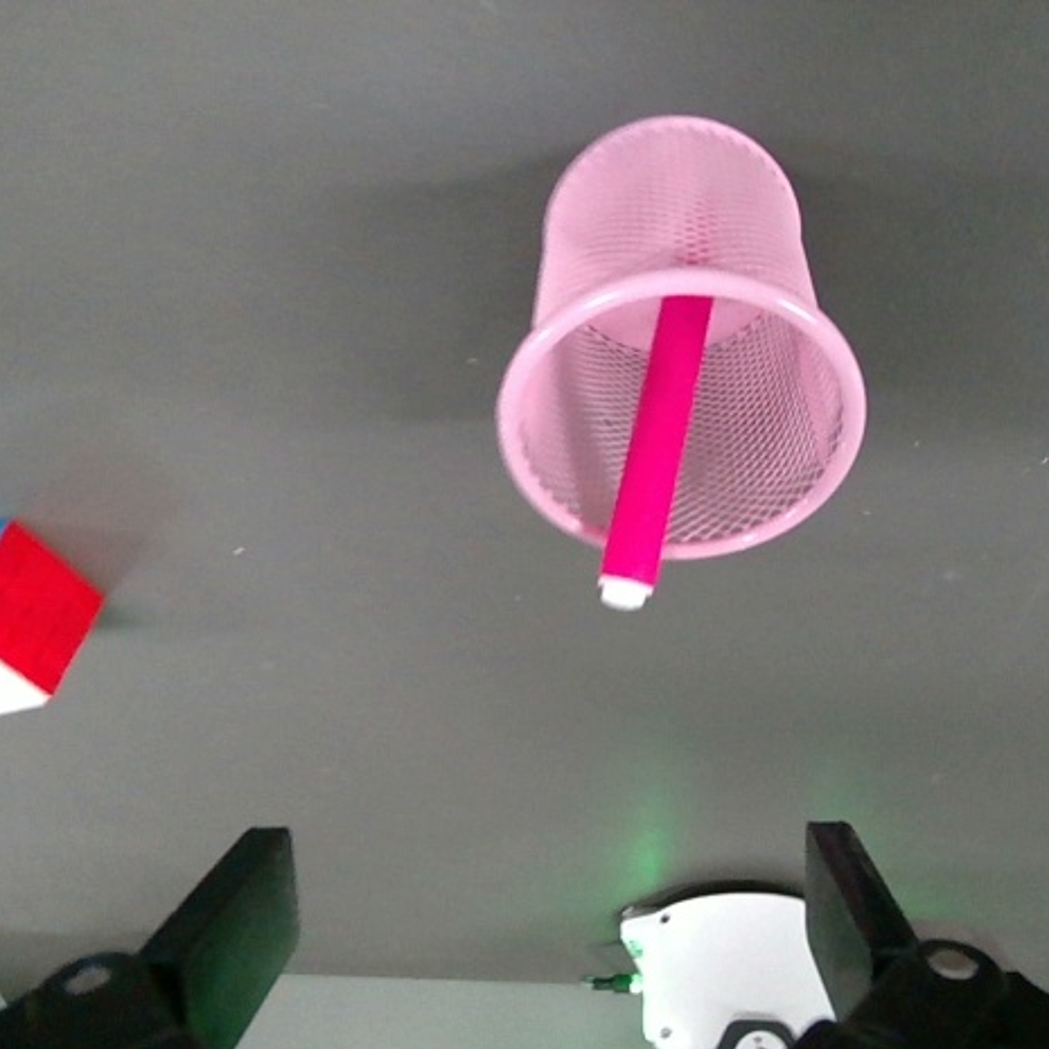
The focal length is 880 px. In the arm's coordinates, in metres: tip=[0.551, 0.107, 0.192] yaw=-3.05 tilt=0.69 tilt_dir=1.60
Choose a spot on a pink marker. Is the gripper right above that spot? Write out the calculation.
Pink marker: at (630, 574)
Where the gripper would land: (592, 451)
Gap right in the picture ≈ 0.013 m
Gap up in the picture ≈ -0.003 m
Picture right, in the arm's axes = (cos(yaw), sin(yaw)) = (cos(-3.05), sin(-3.05)) = (-0.996, -0.091)
Picture up, in the arm's axes = (-sin(yaw), cos(yaw)) = (0.091, -0.996)
Move = gap right × picture right + gap up × picture up = 0.013 × (-0.996, -0.091) + (-0.003) × (0.091, -0.996) = (-0.013, 0.002) m
Goal = tip + move = (0.551, 0.107) + (-0.013, 0.002) = (0.538, 0.109) m
Distance to move = √((-0.013)² + 0.002²) = 0.013 m
Lined up (within 0.02 m)? 0.013 < 0.02, so yes
